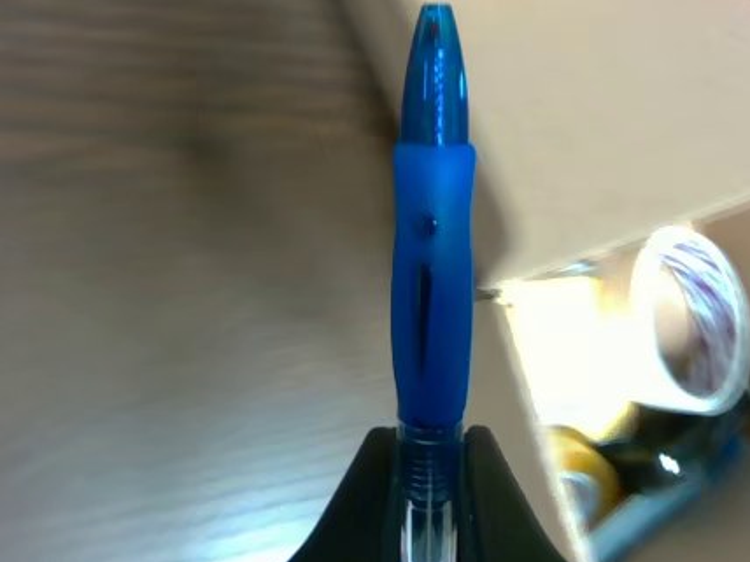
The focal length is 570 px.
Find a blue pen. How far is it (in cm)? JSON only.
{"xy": [433, 151], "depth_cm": 7.4}
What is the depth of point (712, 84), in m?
0.229
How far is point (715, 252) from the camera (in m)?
0.309
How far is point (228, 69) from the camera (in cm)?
25.4
